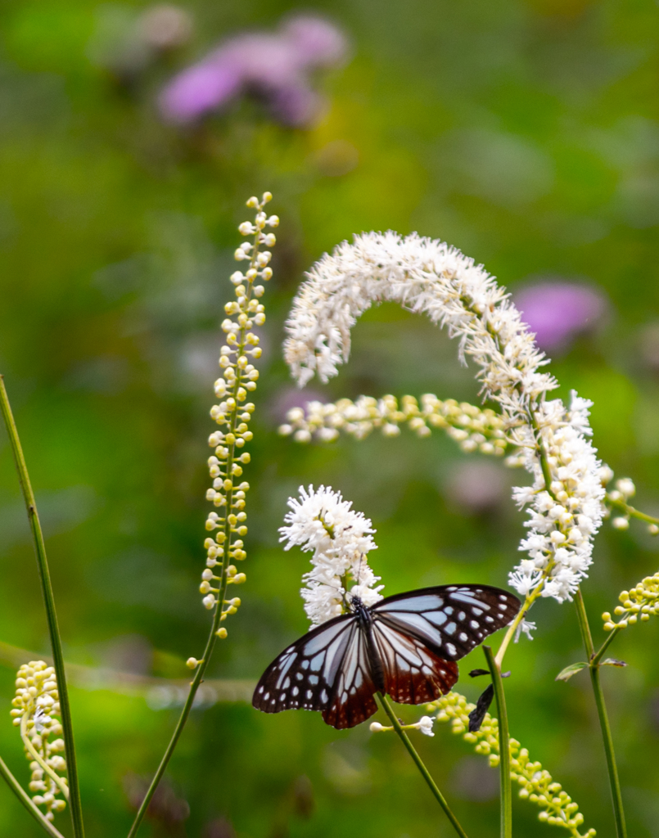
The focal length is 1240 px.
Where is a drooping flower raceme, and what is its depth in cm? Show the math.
Pixel: (236, 416)
Edge pixels: (192, 668), (266, 192)
Apparent span = √((266 − 192)² + (668 − 192)²) = 482 px
Physical span ≈ 14.9 cm
Distance from the camera = focal length × physical span / apparent span = 1240 × 14.9 / 482 = 38.3 cm
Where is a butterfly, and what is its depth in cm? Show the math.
Pixel: (385, 653)
Edge pixels: (254, 703), (518, 600)
Apparent span = √((518 − 254)² + (703 − 600)²) = 283 px
Physical span ≈ 9.3 cm
Distance from the camera = focal length × physical span / apparent span = 1240 × 9.3 / 283 = 40.7 cm
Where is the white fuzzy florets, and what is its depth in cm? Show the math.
Pixel: (498, 378)
Edge pixels: (345, 242), (596, 531)
Apparent span = √((596 − 345)² + (531 − 242)²) = 383 px
Physical span ≈ 12.8 cm
Distance from the camera = focal length × physical span / apparent span = 1240 × 12.8 / 383 = 41.4 cm
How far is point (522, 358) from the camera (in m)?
0.408
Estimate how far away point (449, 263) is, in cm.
42.0
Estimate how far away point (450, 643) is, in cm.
40.8
